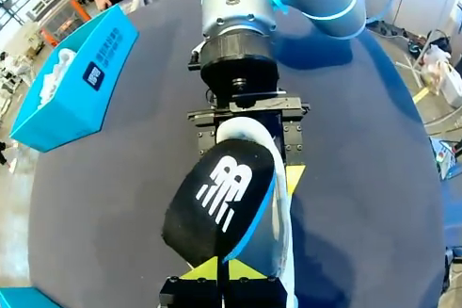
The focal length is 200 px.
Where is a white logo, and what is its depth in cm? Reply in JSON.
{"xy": [231, 176], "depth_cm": 12.0}
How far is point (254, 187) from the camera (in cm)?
11.5
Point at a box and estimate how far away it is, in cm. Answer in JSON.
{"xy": [73, 113], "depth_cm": 27.9}
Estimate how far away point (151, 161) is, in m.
0.302
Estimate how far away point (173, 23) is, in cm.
42.1
